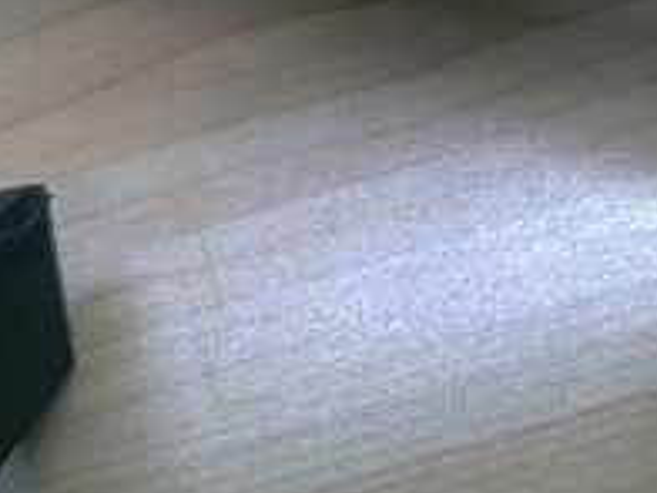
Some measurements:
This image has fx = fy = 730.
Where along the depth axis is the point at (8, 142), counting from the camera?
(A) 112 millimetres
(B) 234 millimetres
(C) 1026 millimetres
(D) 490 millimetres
A
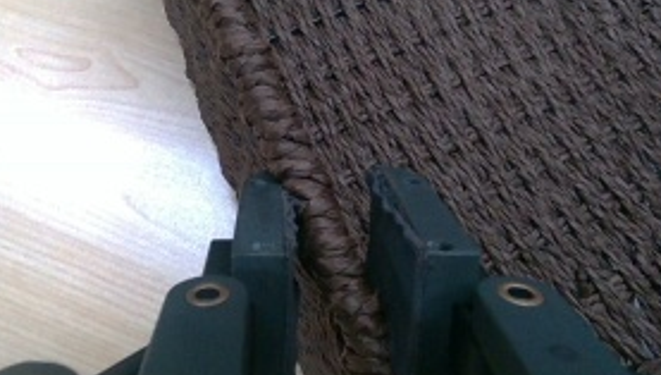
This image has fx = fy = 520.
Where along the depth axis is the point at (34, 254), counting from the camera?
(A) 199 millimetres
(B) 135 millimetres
A
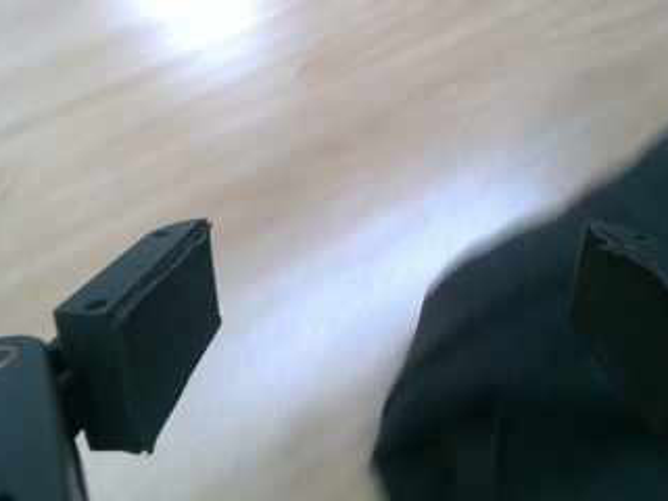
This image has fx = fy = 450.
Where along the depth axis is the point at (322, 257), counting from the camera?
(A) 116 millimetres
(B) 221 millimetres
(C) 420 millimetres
B
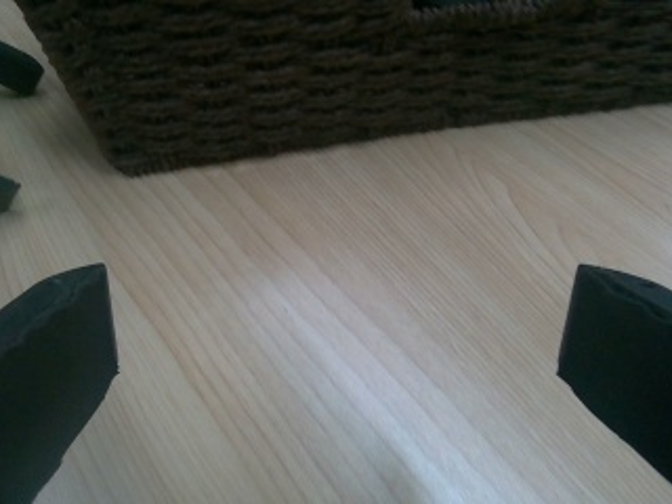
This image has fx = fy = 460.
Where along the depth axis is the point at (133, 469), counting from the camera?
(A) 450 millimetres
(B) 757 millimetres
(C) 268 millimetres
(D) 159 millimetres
D
